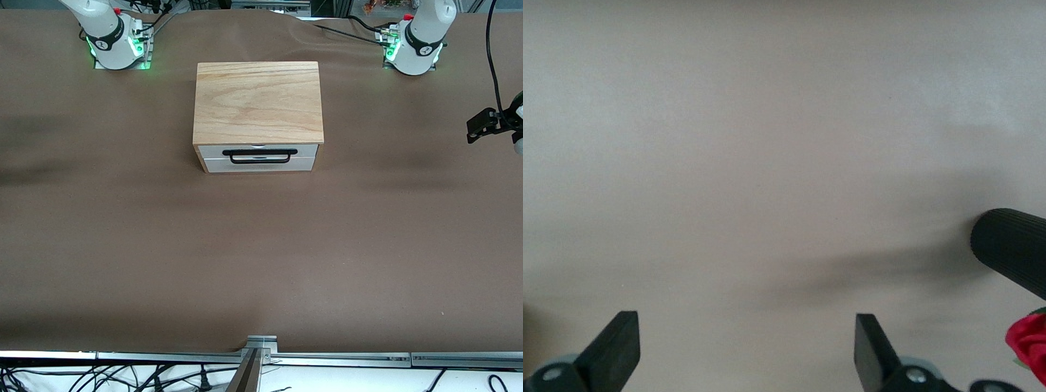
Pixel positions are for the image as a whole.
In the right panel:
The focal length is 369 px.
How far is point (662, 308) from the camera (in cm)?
59.4
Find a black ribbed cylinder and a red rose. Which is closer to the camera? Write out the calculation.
Black ribbed cylinder: at (1025, 253), depth ≈ 44.9 cm
Red rose: at (1045, 343), depth ≈ 23.8 cm
Depths: 23.8 < 44.9
Answer: red rose
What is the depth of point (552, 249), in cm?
58.2
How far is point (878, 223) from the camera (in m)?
0.574
